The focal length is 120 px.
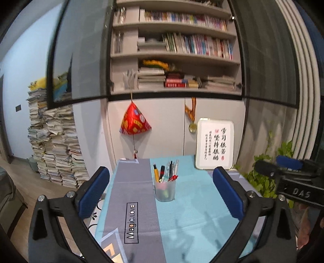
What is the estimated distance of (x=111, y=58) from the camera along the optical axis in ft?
2.320

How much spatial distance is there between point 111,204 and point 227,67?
4.344ft

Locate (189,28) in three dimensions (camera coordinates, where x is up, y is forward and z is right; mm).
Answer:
(824, 714, 216)

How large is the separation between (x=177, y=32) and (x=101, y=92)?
2.571 ft

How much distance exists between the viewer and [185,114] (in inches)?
32.87

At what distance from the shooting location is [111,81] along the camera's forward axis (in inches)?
30.55

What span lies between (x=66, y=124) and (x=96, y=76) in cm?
51.2

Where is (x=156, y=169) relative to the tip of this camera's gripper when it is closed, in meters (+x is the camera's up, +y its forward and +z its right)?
(-0.085, 0.261, -0.022)

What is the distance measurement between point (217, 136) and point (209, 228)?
0.420 m

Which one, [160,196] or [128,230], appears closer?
[128,230]

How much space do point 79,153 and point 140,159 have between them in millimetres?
635

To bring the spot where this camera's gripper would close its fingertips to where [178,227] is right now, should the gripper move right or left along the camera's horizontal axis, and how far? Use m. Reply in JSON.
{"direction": "right", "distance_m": 0.046}

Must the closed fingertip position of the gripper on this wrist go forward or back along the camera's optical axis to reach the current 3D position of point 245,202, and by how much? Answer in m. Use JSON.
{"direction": "back", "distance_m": 0.072}

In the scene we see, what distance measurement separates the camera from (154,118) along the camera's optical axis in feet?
2.713

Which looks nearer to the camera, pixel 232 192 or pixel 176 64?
pixel 232 192

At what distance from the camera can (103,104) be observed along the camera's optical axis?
0.732m

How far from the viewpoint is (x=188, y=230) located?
0.871ft

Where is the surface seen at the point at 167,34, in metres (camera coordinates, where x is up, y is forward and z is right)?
(0.791, 0.781, 0.042)

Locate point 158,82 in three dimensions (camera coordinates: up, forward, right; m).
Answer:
(0.344, 0.816, -0.030)

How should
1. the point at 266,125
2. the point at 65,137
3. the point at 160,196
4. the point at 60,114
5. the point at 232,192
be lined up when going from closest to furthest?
the point at 232,192 → the point at 160,196 → the point at 266,125 → the point at 60,114 → the point at 65,137

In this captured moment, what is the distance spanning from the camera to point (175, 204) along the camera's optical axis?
371 mm

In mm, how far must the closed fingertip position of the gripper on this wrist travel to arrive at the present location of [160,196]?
307

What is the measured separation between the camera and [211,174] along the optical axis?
517 mm

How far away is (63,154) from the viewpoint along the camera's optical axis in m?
0.878

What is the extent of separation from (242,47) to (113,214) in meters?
1.328

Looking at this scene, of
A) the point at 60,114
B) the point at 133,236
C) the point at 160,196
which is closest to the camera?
the point at 133,236

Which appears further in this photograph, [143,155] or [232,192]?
[143,155]
